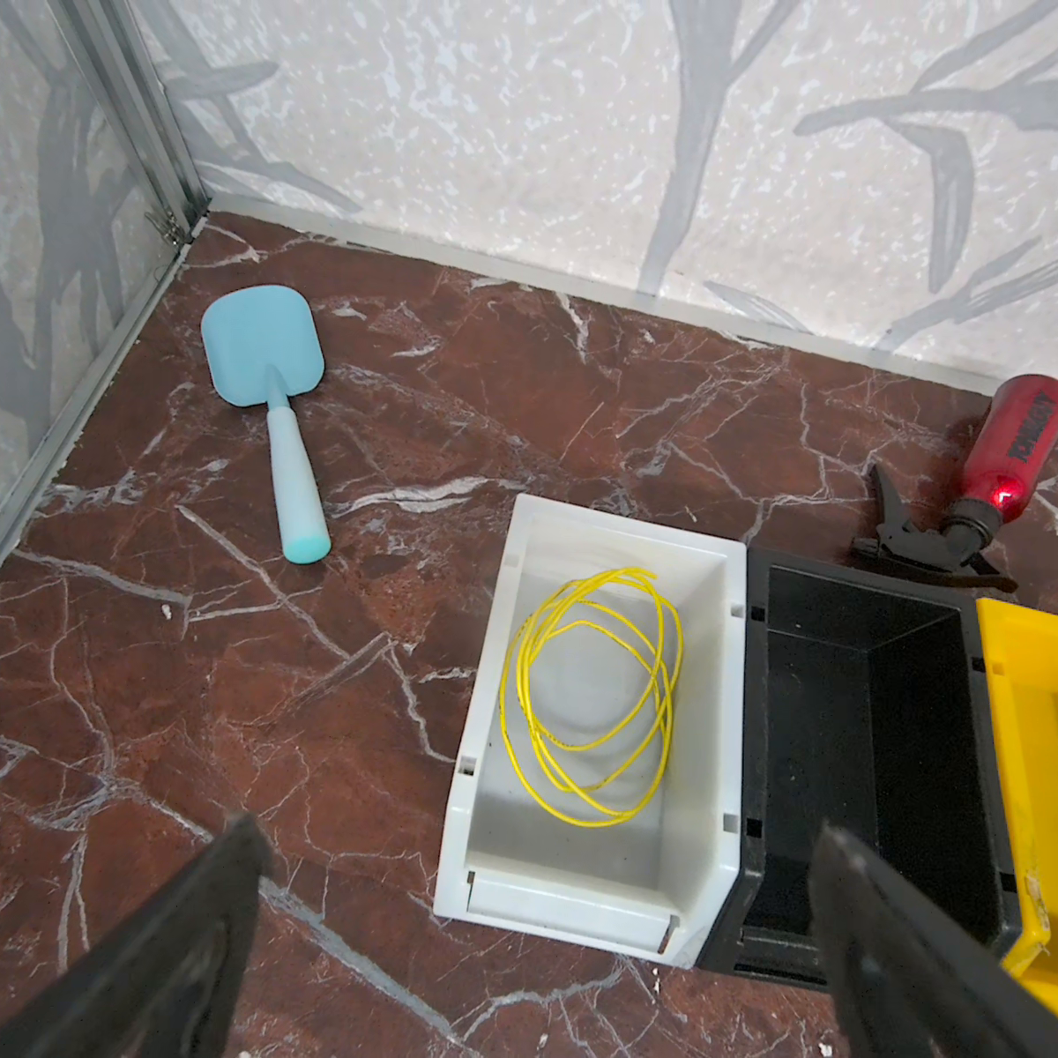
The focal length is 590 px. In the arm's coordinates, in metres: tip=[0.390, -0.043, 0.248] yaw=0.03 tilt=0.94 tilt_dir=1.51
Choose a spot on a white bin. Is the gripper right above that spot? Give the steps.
White bin: at (614, 532)
Going straight down, the gripper lands at: (475, 859)
Gap right in the picture ≈ 0.064 m
Gap up in the picture ≈ 0.137 m
Picture right, in the arm's axes = (cos(yaw), sin(yaw)) = (cos(0.03), sin(0.03)) = (1.000, 0.030)
Picture up, in the arm's axes = (-sin(yaw), cos(yaw)) = (-0.030, 1.000)
Move = gap right · picture right + gap up · picture up = 0.064 · (1.000, 0.030) + 0.137 · (-0.030, 1.000) = (0.060, 0.139) m
Goal = tip + move = (0.390, -0.043) + (0.060, 0.139) = (0.450, 0.096) m
Distance to move = √(0.060² + 0.139²) = 0.151 m
Lined up (within 0.02 m)? 0.151 ≥ 0.02, so no
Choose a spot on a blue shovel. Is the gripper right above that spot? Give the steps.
Blue shovel: at (262, 367)
Going straight down, the gripper lands at: (475, 859)
Gap right in the picture ≈ -0.149 m
Gap up in the picture ≈ 0.273 m
Picture right, in the arm's axes = (cos(yaw), sin(yaw)) = (cos(0.03), sin(0.03)) = (1.000, 0.030)
Picture up, in the arm's axes = (-sin(yaw), cos(yaw)) = (-0.030, 1.000)
Move = gap right · picture right + gap up · picture up = -0.149 · (1.000, 0.030) + 0.273 · (-0.030, 1.000) = (-0.157, 0.269) m
Goal = tip + move = (0.390, -0.043) + (-0.157, 0.269) = (0.233, 0.226) m
Distance to move = √((-0.157)² + 0.269²) = 0.311 m
Lined up (within 0.02 m)? 0.311 ≥ 0.02, so no
